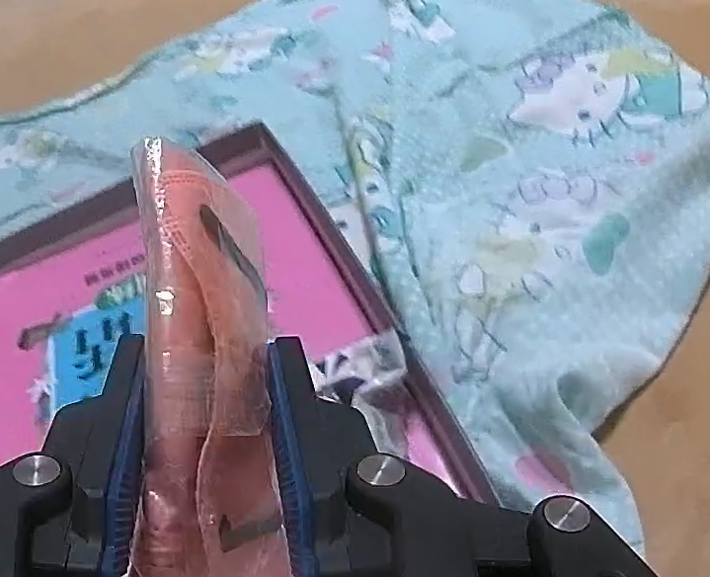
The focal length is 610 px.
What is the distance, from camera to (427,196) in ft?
1.056

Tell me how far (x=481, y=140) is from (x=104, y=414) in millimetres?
294

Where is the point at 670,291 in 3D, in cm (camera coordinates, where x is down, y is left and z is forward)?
(0.6, -13.8, 24.1)

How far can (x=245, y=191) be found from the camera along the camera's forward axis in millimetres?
362

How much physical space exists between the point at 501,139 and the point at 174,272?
0.890 feet

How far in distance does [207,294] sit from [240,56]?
0.456 metres

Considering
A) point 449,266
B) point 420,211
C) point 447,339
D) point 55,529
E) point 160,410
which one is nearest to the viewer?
point 55,529

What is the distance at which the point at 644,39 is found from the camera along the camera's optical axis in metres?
0.352

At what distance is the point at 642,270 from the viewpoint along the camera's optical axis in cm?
24.9

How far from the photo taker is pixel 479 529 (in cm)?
7.8

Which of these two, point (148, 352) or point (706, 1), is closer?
point (148, 352)

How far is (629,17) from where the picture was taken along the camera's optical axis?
366 mm

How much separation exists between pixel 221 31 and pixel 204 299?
524 mm

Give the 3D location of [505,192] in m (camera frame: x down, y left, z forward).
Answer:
(-0.047, -0.079, 0.310)

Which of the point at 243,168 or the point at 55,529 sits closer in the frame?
the point at 55,529

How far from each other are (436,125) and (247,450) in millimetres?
287

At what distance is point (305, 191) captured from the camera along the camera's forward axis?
0.324 metres

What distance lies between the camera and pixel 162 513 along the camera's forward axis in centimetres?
9.7

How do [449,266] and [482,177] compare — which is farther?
[482,177]

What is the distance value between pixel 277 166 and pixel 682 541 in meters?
0.299

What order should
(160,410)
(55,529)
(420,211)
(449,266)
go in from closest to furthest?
(55,529) < (160,410) < (449,266) < (420,211)

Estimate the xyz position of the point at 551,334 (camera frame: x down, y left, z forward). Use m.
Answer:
(0.020, -0.081, 0.241)

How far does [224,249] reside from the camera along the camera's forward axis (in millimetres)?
117
